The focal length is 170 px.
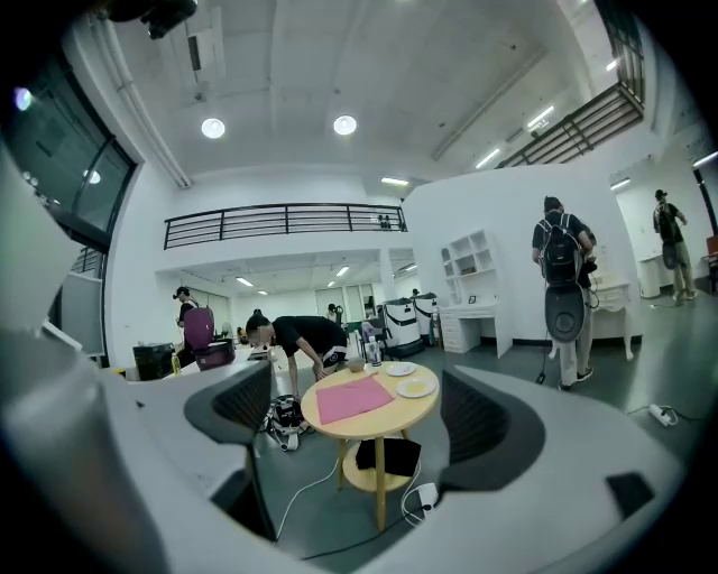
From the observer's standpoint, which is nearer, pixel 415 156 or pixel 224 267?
pixel 224 267

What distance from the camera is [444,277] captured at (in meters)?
3.114

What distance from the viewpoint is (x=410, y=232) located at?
4178 millimetres

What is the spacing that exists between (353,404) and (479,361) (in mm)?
2333

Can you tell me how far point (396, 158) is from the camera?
436.1cm

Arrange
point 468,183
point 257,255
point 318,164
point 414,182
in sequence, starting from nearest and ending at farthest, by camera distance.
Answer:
point 468,183
point 257,255
point 318,164
point 414,182

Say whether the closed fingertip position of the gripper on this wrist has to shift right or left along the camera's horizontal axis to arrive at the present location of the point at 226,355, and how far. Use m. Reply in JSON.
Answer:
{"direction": "left", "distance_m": 0.974}

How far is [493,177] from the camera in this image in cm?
200.8

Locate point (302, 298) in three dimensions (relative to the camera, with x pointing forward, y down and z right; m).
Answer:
(6.301, 0.582, -2.067)

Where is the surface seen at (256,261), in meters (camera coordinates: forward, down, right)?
(3.489, -0.496, -2.260)

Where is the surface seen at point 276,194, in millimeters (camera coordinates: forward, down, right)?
(3710, -2233, -1989)

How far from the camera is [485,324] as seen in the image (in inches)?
98.93

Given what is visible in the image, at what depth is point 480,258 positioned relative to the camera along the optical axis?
96.04 inches

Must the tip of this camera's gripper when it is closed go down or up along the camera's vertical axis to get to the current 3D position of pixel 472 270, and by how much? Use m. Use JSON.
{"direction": "up", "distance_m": 0.280}

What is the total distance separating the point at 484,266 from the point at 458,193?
145.7cm

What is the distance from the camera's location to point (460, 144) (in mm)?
3869

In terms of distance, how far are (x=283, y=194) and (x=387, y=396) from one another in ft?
15.063

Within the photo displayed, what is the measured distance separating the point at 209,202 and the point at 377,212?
439.5cm

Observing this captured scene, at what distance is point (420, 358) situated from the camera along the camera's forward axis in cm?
266.2

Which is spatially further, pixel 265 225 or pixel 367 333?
pixel 265 225

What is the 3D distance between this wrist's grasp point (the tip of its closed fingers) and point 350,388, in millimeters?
703

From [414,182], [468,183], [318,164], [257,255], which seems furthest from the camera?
[414,182]

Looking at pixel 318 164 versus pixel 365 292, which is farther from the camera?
pixel 365 292

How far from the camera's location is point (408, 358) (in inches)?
110.06

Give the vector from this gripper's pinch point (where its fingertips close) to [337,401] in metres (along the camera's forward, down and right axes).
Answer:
(0.472, 0.410, -0.067)

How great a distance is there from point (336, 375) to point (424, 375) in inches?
18.58

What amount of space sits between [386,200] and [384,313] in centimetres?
354.8
